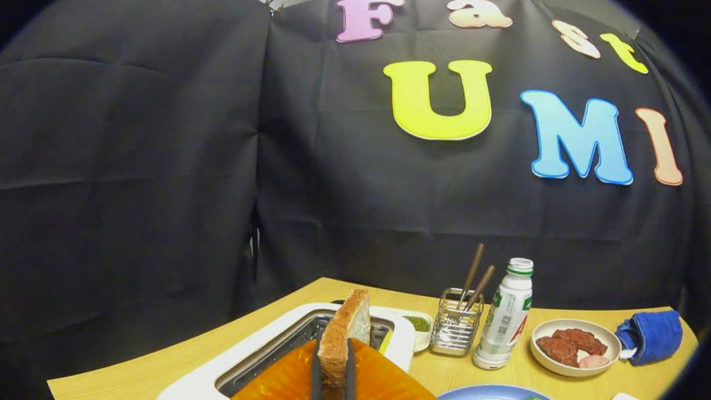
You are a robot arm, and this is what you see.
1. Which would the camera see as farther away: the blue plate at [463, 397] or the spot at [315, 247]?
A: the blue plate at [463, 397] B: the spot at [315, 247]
B
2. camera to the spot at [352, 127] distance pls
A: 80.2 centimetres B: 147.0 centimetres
A
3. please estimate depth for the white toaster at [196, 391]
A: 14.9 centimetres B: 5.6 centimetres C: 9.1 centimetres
C
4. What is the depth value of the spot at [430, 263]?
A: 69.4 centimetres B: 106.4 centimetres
A
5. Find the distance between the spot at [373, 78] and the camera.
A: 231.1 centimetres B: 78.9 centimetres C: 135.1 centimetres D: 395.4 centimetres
B
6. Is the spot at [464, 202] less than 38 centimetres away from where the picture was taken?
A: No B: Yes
A
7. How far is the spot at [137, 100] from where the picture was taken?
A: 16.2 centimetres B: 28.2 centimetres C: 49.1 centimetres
C
